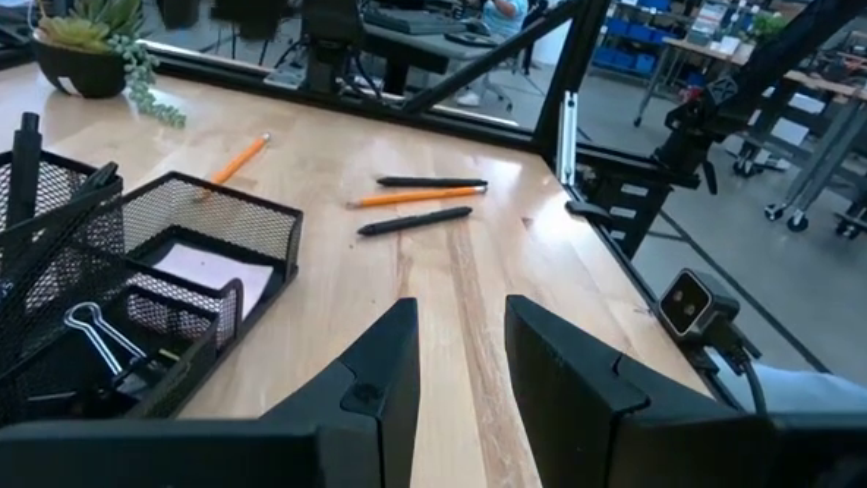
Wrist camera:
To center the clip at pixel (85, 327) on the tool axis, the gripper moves 155 mm to the left and 56 mm down.
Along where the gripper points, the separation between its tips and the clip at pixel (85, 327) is 83 mm.
